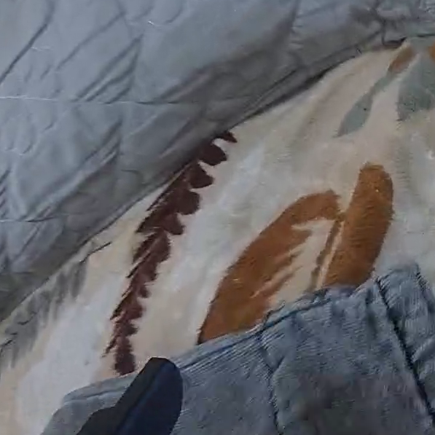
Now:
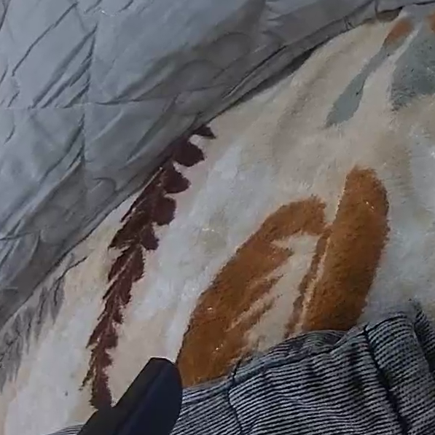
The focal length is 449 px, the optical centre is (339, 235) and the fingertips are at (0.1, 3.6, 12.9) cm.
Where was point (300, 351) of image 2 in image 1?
[324, 298]
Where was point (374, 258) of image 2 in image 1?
[381, 232]
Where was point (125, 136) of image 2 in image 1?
[159, 134]
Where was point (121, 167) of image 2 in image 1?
[150, 162]
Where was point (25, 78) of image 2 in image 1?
[70, 73]
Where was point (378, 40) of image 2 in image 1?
[384, 65]
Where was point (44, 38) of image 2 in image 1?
[92, 39]
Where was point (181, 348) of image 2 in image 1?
[209, 313]
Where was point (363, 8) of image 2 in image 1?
[372, 37]
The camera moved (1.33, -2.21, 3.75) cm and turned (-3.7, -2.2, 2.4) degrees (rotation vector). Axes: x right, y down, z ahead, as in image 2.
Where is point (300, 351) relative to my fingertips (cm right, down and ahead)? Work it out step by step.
Same point in image 1: (324, 298)
Lens distortion: small
Without the rotation = (324, 298) rotated by (3.7, 2.2, -2.4) degrees = (343, 269)
Parallax in y = 269 - 351 = -82 px
Pixels from centre = 269 - 235 = 34 px
Depth = (focal length * move down - pixels from centre * move ahead) / parallax = (449 * (-2.21) - 34 * 3.75) / (-82) = (-992.29 - 127.5) / (-82) = -1119.79 / (-82) = 13.7 cm
Right of the camera = (x - centre x) * depth / focal length = (300 - 339) * 13.7 / 449 = -1.2 cm
Down from the camera = (y - centre y) * depth / focal length = (351 - 235) * 13.7 / 449 = 3.5 cm
Offset = (right, down, depth) - fingertips = (-1.2, 3.5, 13.7) - (0.1, 3.6, 12.9) = (-1.3, -0.1, 0.8) cm
If I closed now, would that point be between the fingertips? maybe
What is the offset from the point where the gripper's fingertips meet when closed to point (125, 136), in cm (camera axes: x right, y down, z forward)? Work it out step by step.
Same point in image 1: (159, 134)
Lens distortion: too large to triangulate
Depth ~ 23.4 cm
Right of the camera ~ -12.4 cm
Down from the camera ~ -5.7 cm
Offset = (right, down, depth) - fingertips = (-12.4, -5.7, 23.4) - (0.1, 3.6, 12.9) = (-12.5, -9.3, 10.5) cm
If I closed now, would that point be between the fingertips? no
